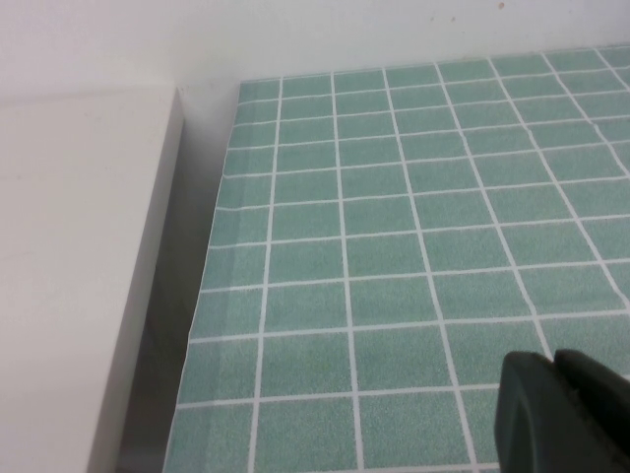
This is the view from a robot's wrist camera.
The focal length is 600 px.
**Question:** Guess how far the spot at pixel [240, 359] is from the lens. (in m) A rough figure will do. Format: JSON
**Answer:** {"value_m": 0.32}

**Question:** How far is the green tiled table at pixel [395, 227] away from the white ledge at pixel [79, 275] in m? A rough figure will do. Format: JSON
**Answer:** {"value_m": 0.20}

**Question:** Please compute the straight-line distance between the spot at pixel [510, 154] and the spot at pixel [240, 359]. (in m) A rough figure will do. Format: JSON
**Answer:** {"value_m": 0.26}

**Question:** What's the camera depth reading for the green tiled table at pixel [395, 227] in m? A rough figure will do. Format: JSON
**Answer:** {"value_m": 0.39}

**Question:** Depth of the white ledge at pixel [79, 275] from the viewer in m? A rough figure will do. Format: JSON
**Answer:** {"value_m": 0.36}

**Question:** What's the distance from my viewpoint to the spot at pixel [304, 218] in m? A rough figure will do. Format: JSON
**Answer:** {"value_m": 0.41}

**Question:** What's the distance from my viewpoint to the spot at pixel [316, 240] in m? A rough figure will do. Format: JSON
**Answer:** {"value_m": 0.39}

